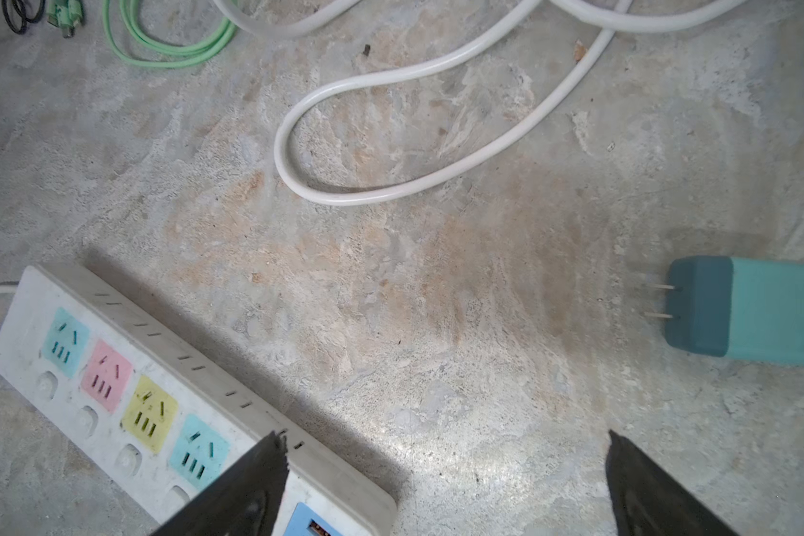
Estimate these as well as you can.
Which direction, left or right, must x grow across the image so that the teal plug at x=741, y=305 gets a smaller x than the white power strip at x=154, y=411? left
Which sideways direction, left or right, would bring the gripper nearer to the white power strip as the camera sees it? left
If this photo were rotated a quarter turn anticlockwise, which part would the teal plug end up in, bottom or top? top
